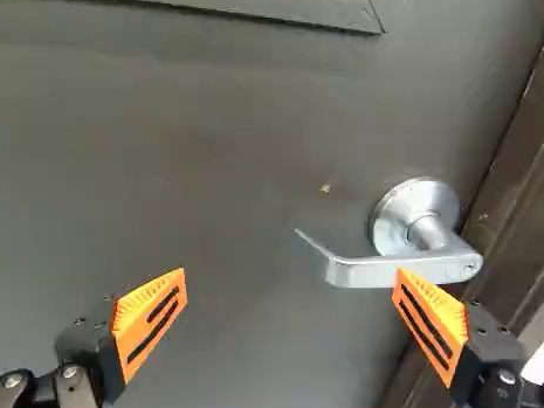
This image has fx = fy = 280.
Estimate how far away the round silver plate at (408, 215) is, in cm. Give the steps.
Actual size ≈ 8.4 cm
Endpoints: (371, 238), (452, 190)
Size in pixels = √((452 − 371)² + (238 − 190)²) = 94 px
Depth = focal length × actual size / size in pixels = 280 × 8.4 / 94 = 25.0 cm
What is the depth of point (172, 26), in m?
0.17
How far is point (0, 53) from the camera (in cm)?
15.8
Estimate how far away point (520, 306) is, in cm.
23.6
